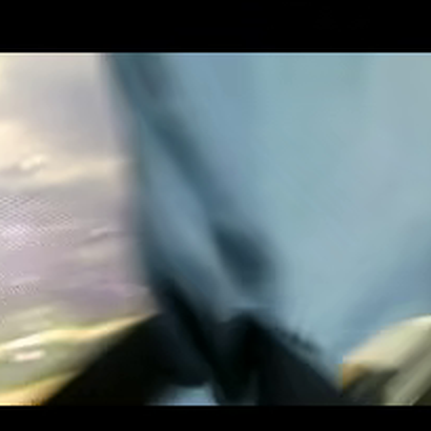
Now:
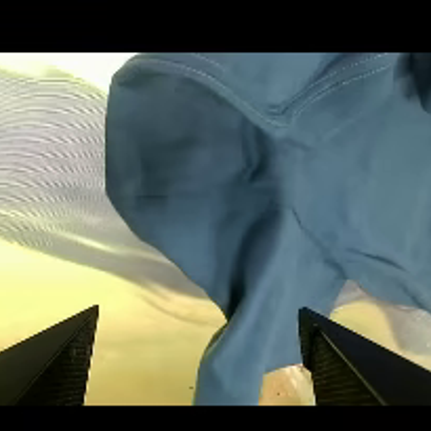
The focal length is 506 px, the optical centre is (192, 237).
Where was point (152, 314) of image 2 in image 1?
out of view
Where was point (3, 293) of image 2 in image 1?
out of view
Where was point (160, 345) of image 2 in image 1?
out of view
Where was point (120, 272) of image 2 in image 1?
out of view
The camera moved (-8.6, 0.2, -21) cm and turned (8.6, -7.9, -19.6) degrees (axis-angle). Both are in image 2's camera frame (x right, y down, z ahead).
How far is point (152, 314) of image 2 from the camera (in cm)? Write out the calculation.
Match in image 1: out of view, so can't triangulate
Estimated depth ≈ 31.7 cm
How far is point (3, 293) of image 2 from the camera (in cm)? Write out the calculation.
Match in image 1: out of view, so can't triangulate
Estimated depth ≈ 26.3 cm
